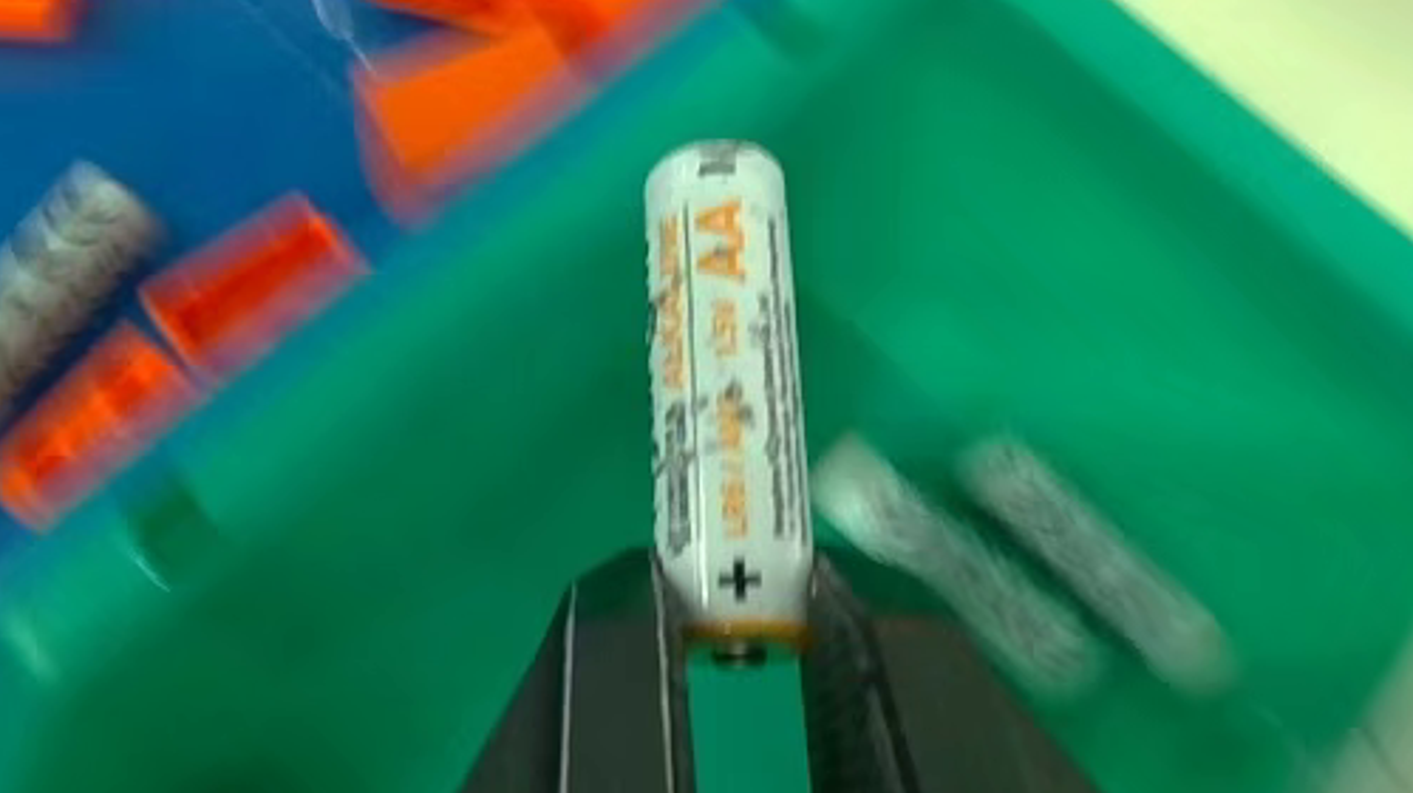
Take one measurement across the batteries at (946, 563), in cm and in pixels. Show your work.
Physical size ≈ 5.1 cm
Edges: (823, 463), (1094, 682)
Size in the image = √((1094 − 823)² + (682 − 463)²) = 348 px
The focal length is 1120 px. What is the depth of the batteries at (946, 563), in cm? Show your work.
Distance from the camera = focal length × physical size ÷ size in the image = 1120 × 5.1 ÷ 348 = 16.4 cm
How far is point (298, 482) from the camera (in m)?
0.109
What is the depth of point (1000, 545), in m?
0.167
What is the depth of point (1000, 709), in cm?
6.9
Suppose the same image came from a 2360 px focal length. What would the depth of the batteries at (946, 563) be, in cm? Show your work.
Distance from the camera = focal length × physical size ÷ size in the image = 2360 × 5.1 ÷ 348 = 34.6 cm
